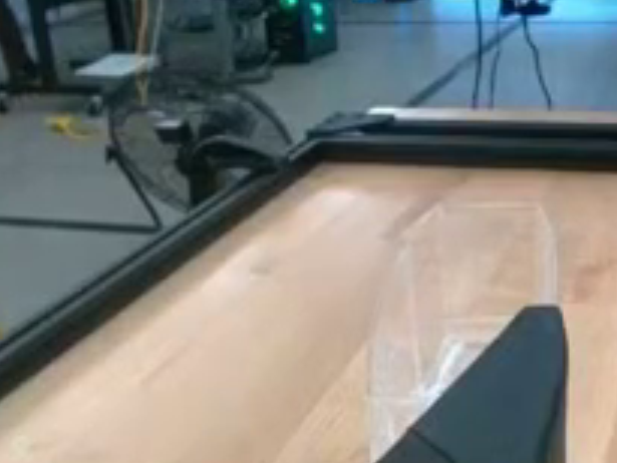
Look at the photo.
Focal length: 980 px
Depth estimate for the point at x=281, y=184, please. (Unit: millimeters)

Around 775 mm.

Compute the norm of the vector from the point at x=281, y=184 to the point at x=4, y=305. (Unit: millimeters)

2056 mm or so.

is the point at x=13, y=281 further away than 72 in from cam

yes

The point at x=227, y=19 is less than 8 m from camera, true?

yes

